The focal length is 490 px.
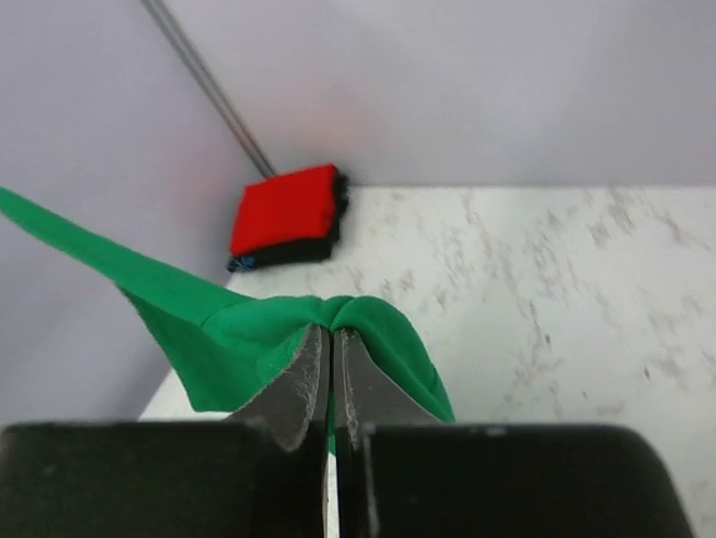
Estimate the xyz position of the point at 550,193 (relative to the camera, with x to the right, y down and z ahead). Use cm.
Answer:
(34.7, -13.7, 89.3)

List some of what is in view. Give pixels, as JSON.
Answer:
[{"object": "green cloth", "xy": [223, 325]}]

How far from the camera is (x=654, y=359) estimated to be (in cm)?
64.3

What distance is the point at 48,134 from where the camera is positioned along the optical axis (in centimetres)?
80.1

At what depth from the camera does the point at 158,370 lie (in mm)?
1033

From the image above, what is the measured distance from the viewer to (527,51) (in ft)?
2.36

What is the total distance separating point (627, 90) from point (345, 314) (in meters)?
0.74

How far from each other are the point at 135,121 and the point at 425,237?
60.9 centimetres

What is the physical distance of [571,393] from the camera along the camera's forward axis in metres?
0.66

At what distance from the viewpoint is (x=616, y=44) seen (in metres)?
0.66

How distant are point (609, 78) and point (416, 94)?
0.30 m

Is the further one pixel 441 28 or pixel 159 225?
pixel 159 225

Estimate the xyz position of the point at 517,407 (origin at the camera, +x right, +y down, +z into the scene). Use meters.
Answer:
(0.217, 0.188, 0.672)

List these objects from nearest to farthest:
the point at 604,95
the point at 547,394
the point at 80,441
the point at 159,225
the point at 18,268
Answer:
the point at 80,441, the point at 547,394, the point at 604,95, the point at 18,268, the point at 159,225

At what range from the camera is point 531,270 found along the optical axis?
80.4 cm

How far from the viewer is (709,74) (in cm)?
64.5

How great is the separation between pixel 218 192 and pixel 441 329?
24.53 inches

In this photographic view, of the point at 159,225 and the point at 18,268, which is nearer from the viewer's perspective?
the point at 18,268
